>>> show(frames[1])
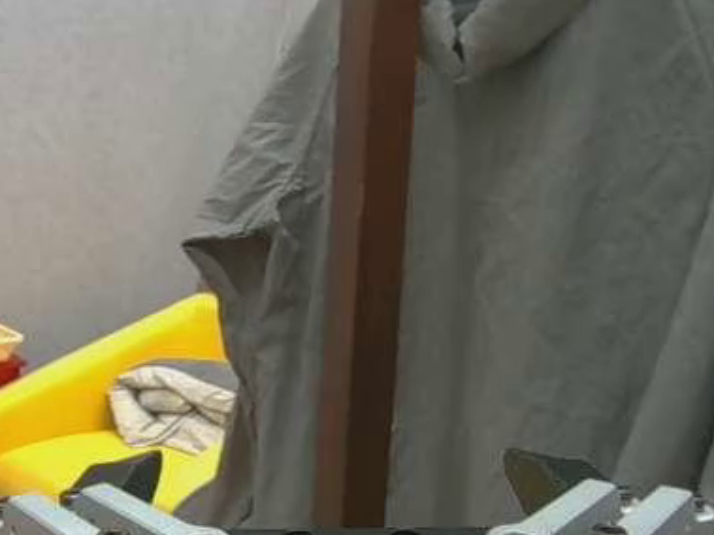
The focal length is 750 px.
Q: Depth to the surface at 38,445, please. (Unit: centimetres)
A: 174 cm
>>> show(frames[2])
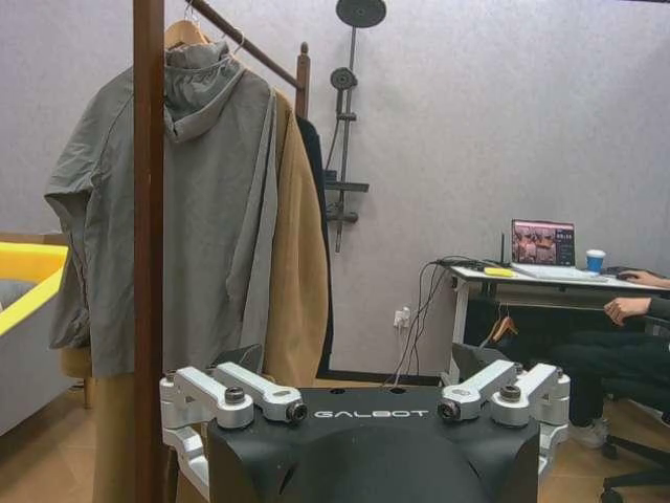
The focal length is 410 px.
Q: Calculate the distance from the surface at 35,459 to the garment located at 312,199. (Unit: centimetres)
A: 154 cm
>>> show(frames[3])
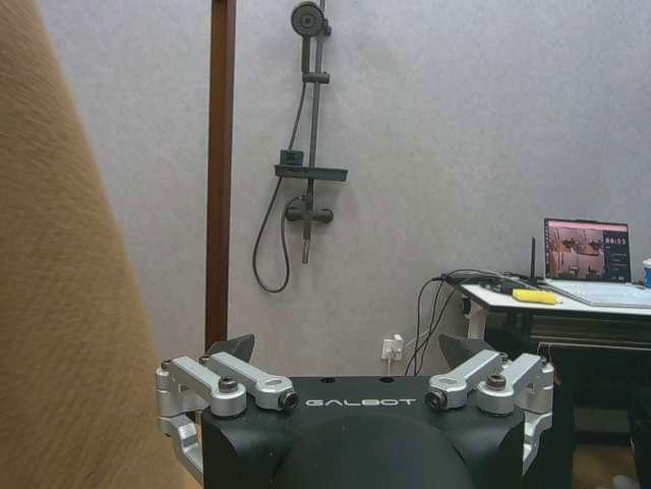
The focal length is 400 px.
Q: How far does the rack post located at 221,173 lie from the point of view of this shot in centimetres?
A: 84 cm
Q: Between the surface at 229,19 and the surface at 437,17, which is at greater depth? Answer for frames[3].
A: the surface at 437,17
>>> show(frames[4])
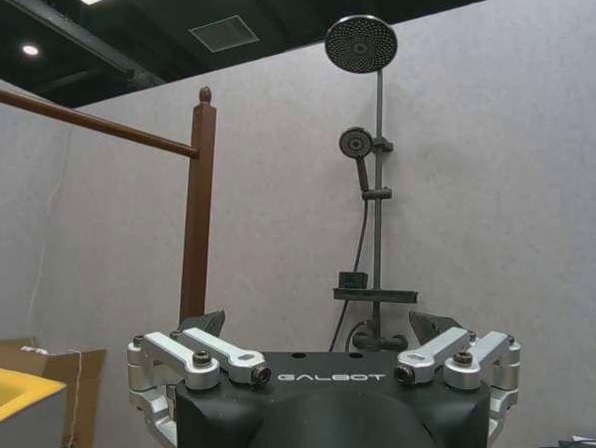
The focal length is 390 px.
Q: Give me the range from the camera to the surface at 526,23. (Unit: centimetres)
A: 135 cm
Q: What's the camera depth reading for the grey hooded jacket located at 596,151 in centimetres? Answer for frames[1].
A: 41 cm
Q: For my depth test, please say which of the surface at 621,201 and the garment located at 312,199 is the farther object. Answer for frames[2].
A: the surface at 621,201
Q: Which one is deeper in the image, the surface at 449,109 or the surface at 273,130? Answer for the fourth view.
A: the surface at 273,130
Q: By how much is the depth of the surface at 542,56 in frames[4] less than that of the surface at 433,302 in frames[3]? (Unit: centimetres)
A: 39 cm
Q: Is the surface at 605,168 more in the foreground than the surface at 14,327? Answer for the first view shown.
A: yes
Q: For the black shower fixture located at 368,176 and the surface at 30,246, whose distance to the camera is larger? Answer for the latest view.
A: the surface at 30,246
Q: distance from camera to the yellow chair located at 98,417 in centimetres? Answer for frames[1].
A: 188 cm
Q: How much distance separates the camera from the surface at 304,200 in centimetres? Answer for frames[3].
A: 161 cm
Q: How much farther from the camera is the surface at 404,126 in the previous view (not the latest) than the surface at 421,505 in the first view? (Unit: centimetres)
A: 112 cm
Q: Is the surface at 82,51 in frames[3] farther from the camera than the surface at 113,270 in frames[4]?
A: no
